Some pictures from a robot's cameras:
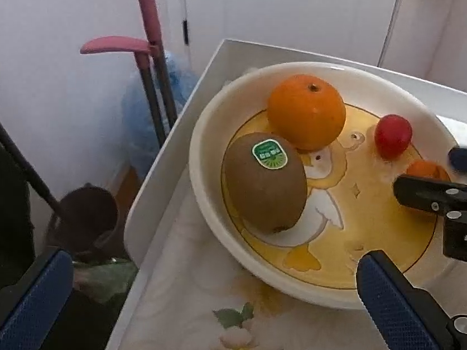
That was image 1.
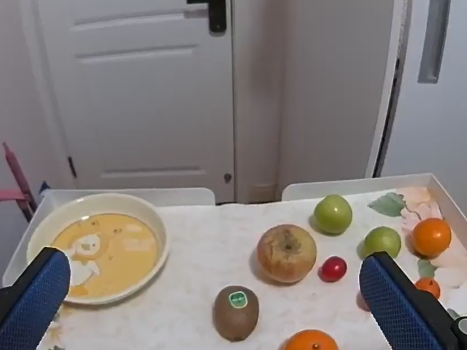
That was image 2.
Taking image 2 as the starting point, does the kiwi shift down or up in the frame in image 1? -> Up.
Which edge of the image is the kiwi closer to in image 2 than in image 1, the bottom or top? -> Bottom.
